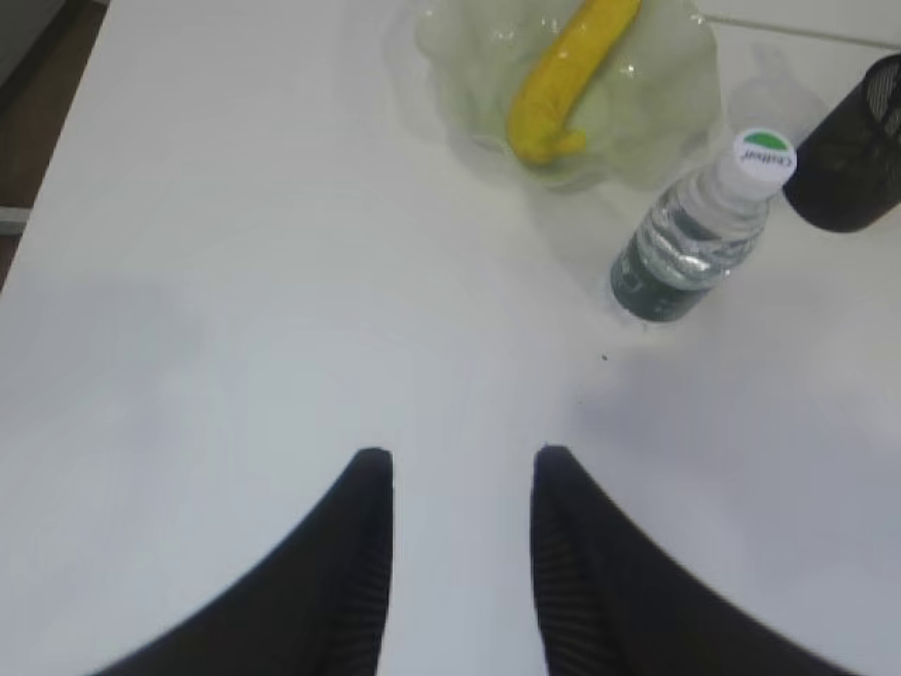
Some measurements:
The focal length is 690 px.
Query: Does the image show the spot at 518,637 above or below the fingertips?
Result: below
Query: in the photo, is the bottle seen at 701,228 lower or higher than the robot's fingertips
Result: higher
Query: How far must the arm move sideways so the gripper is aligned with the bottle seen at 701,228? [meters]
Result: right 0.127 m
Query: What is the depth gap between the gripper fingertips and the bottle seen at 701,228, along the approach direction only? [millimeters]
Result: roughly 255 mm
